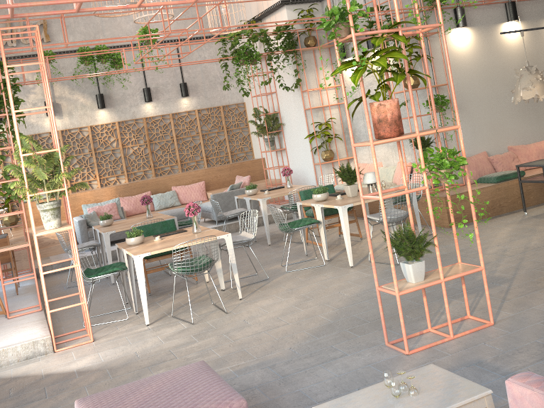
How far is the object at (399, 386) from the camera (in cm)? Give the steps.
Opposite edges: (384, 377), (415, 377)
Actual size ≈ 17.3 cm
Size in pixels = 415 - 384 = 31 px
Focal length ≈ 630 px
Distance = focal length × actual size / size in pixels = 630 × 17.3 / 31 = 351.6 cm
